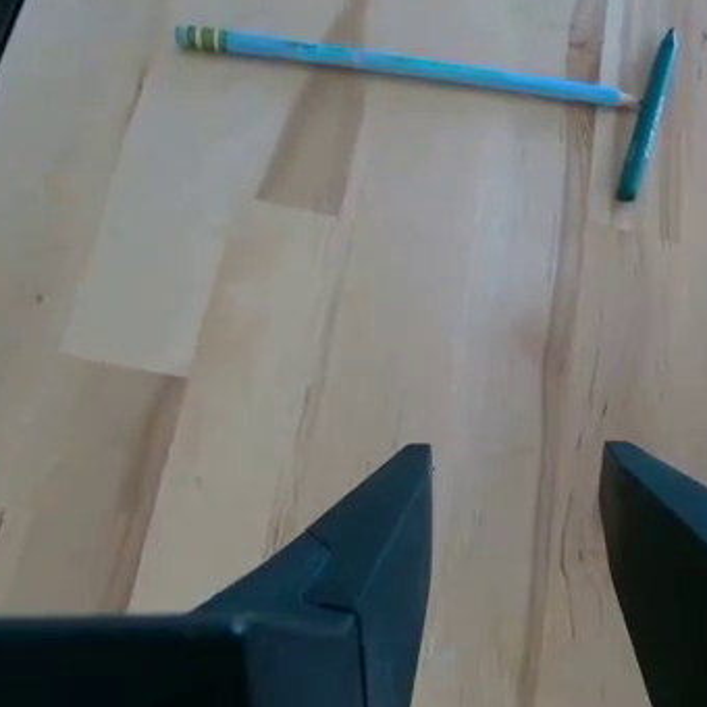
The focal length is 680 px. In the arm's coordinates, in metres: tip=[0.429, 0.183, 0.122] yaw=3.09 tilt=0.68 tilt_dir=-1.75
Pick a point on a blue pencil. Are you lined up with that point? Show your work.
Blue pencil: at (198, 38)
Spot straight below the gripper: (448, 521)
Gap right in the picture ≈ -0.099 m
Gap up in the picture ≈ 0.177 m
Picture right, in the arm's axes = (cos(yaw), sin(yaw)) = (cos(3.09), sin(3.09)) = (-0.999, 0.052)
Picture up, in the arm's axes = (-sin(yaw), cos(yaw)) = (-0.052, -0.999)
Move = gap right × picture right + gap up × picture up = -0.099 × (-0.999, 0.052) + 0.177 × (-0.052, -0.999) = (0.090, -0.182) m
Target = tip + move = (0.429, 0.183) + (0.090, -0.182) = (0.519, 0.001) m
Distance to move = √(0.090² + (-0.182)²) = 0.203 m
Lined up (within 0.02 m)? 0.203 ≥ 0.02, so no
